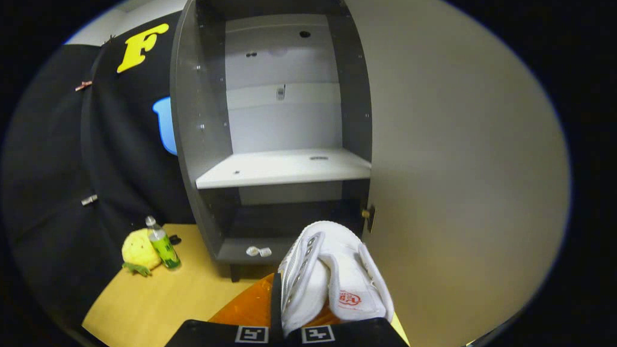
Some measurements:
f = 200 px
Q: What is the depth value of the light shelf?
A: 42 cm
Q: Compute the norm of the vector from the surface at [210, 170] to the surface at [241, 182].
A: 11 cm
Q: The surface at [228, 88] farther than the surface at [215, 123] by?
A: 7 cm
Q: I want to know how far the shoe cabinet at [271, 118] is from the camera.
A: 58 cm
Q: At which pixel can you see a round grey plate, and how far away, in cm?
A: I can't tell, because I don't see any round grey plate.
